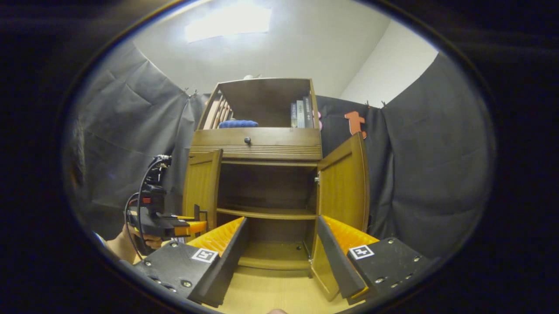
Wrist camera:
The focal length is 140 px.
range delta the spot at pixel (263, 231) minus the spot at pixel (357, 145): 51.9cm
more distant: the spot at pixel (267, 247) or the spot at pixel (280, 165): the spot at pixel (267, 247)
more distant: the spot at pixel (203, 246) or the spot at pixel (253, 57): the spot at pixel (253, 57)
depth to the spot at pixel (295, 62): 162.8cm
